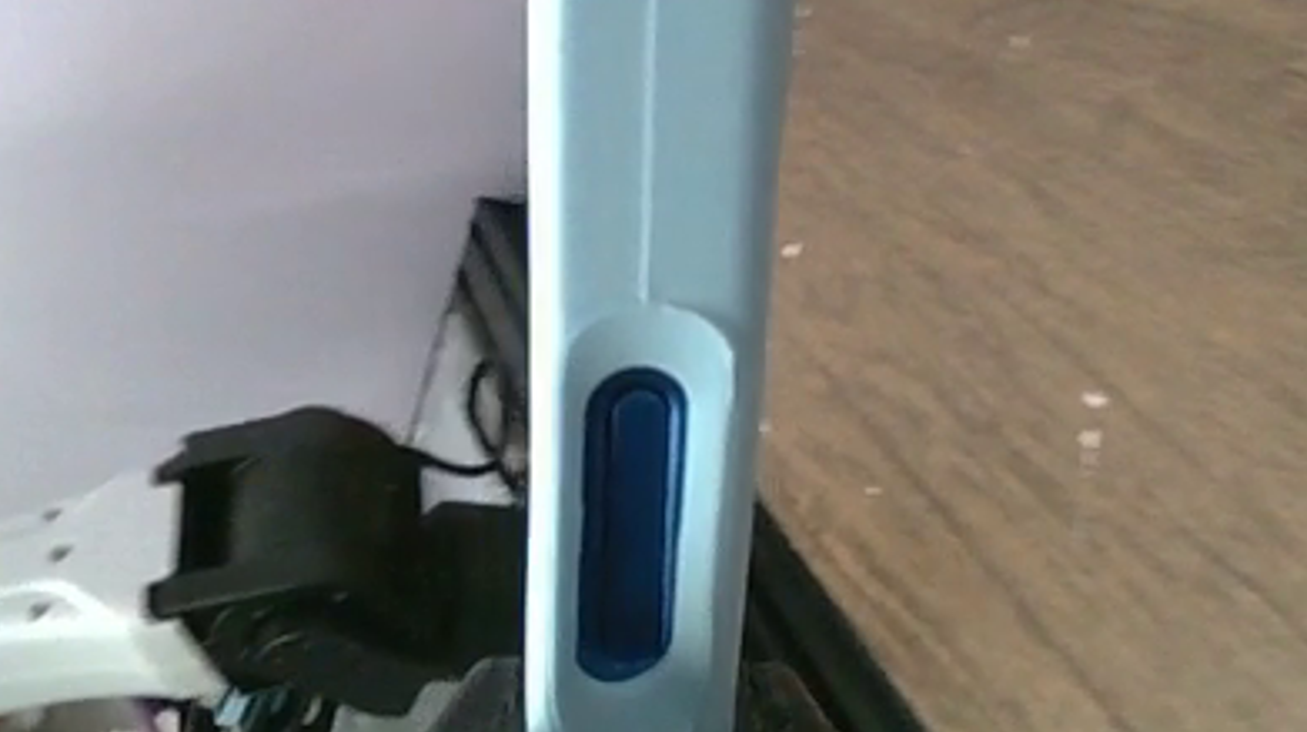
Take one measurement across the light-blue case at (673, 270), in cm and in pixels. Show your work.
Physical size ≈ 1.2 cm
Edges: (530, 270), (771, 270)
Size in the image = 771 - 530 = 241 px
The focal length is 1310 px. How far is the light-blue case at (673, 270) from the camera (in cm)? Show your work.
Depth = focal length · physical size / size in the image = 1310 · 1.2 / 241 = 6.5 cm
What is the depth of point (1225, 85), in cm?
25.5
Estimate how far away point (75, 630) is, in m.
0.39
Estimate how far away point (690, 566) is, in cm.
7.2
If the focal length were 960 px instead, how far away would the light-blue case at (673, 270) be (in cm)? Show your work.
Depth = focal length · physical size / size in the image = 960 · 1.2 / 241 = 4.8 cm
